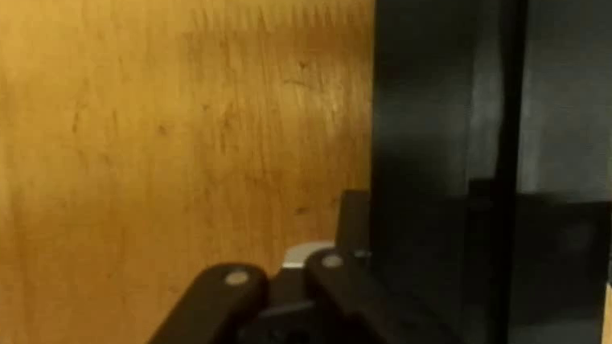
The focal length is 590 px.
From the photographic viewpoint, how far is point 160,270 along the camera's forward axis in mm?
191

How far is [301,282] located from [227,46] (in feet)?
0.263

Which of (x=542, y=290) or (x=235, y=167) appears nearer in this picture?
(x=542, y=290)

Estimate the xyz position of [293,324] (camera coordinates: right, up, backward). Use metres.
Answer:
(-0.002, -0.029, -0.117)

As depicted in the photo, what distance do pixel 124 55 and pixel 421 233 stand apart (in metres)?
0.100

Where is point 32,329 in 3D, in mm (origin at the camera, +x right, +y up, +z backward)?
(-85, -49, -200)

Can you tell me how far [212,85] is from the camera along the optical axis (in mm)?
176

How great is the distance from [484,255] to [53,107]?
131mm

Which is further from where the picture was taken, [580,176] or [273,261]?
[273,261]

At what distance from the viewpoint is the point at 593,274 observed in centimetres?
14.6

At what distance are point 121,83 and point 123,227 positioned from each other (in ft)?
0.144

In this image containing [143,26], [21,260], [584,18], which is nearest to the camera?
[584,18]

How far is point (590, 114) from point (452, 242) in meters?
0.046

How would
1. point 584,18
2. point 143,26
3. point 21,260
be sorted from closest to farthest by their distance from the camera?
point 584,18 < point 143,26 < point 21,260

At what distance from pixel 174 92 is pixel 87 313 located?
76mm

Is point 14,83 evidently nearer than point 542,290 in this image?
No

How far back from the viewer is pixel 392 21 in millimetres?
135

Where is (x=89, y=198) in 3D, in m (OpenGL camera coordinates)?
(-0.065, -0.008, -0.188)

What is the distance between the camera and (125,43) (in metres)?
0.176

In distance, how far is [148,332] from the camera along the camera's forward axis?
197 mm

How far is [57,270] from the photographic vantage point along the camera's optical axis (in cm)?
19.5

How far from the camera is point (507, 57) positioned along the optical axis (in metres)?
0.143

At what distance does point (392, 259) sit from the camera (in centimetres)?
14.7
